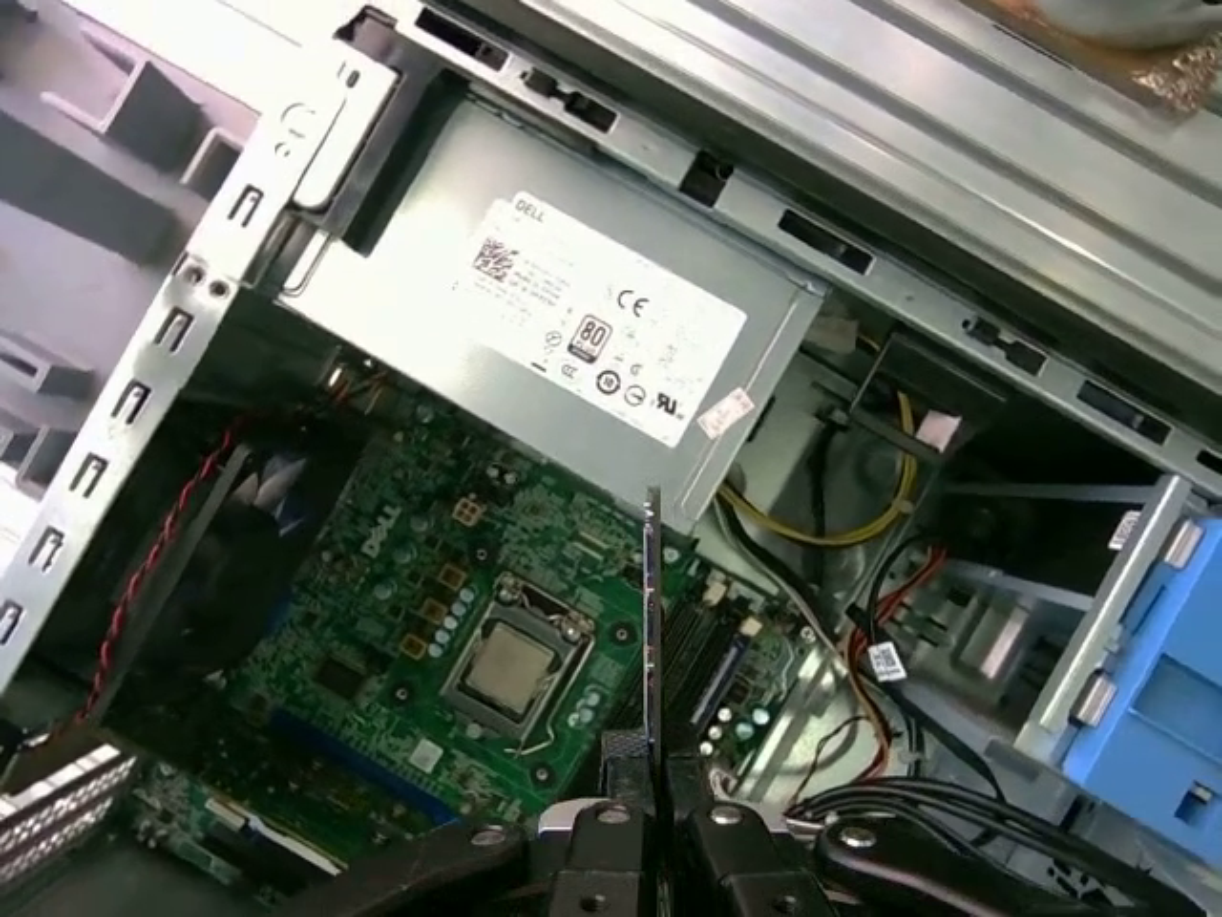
- What is the distance between the camera and the grey sheet-metal power supply?
A. 0.066m
B. 0.211m
C. 0.118m
D. 0.037m
- B
- Measure longest side of the grey sheet-metal power supply.
A. 0.113m
B. 0.174m
- A
- More than 0.2m wide: is that true of the grey sheet-metal power supply?
A. No
B. Yes
- A
- The green motherboard — depth?
A. 0.351m
B. 0.081m
C. 0.729m
D. 0.169m
- A
- Estimate the true distance between the square metal CPU socket located at (x=510, y=669) and the grey sheet-metal power supply located at (x=556, y=308).
A. 0.060m
B. 0.089m
C. 0.131m
D. 0.193m
- D
